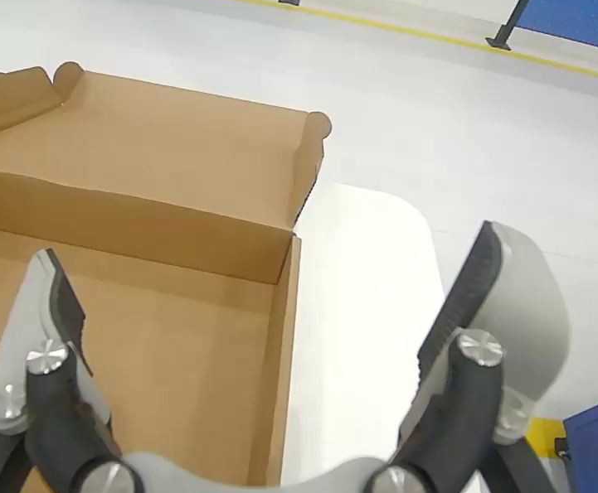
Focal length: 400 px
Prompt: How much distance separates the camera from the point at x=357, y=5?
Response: Around 279.2 cm.

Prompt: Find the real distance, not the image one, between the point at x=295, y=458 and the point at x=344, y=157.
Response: About 153.3 cm apart.

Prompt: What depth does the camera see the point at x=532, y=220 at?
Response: About 163.2 cm from the camera.

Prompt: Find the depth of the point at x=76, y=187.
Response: It's 29.3 cm away.

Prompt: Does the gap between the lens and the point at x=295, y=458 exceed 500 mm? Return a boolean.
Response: False

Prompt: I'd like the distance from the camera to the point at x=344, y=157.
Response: I'd say 170.0 cm.

